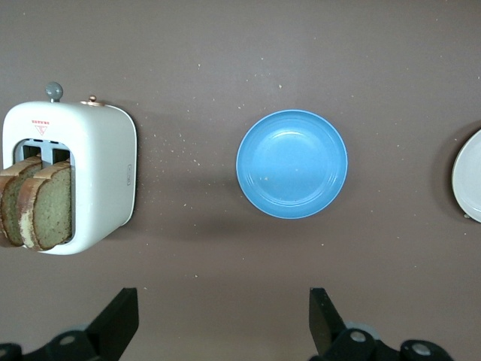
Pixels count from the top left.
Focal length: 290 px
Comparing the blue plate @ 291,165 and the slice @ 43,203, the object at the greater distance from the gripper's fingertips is the blue plate.
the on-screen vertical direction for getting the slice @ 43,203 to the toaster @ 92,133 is up
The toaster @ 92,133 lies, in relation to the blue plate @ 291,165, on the left side of it in the image.
